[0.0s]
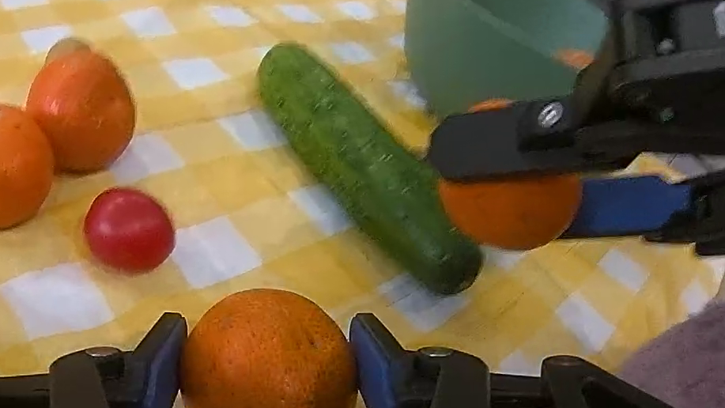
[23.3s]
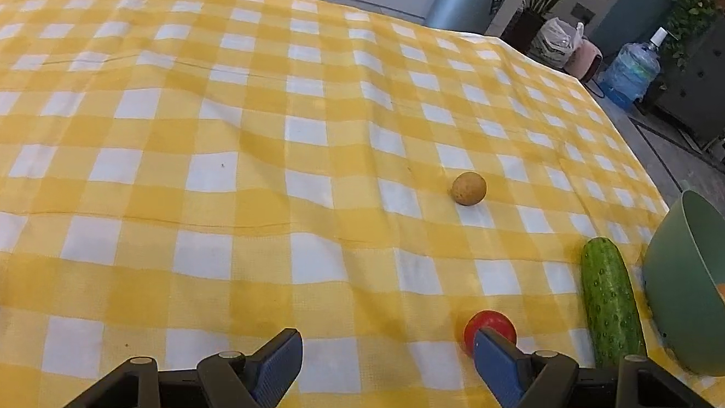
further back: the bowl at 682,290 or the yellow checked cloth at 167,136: The bowl
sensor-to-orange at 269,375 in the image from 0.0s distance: 5 in
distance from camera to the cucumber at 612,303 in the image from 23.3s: 10 in
